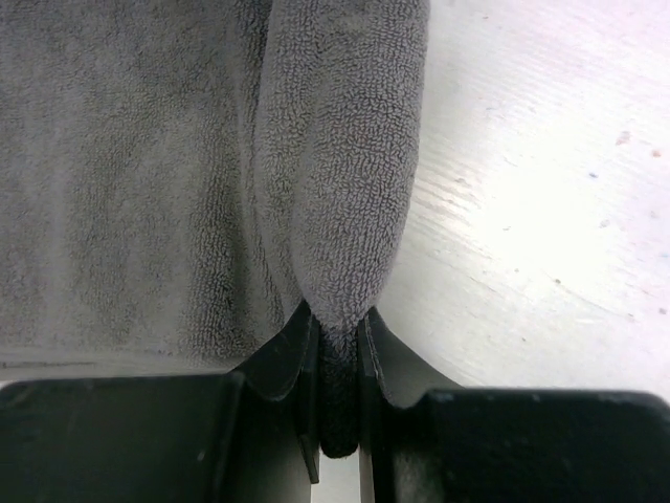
Find the depth of the spot at <356, 208>.
The depth is 12.8 centimeters.
please estimate depth for the spot at <128, 17>
Maybe 18.5 centimeters.
How far is the spot at <141, 352> from where the picture was taken?
18.1 centimeters.
What distance separates the spot at <163, 59> from the camera?
18.4 centimeters, roughly.
How distant is the spot at <149, 154> from the spot at <128, 17>?
Roughly 6.4 centimeters.
Between the spot at <24, 112> and the spot at <163, 59>, what's the distance?
~7.3 centimeters
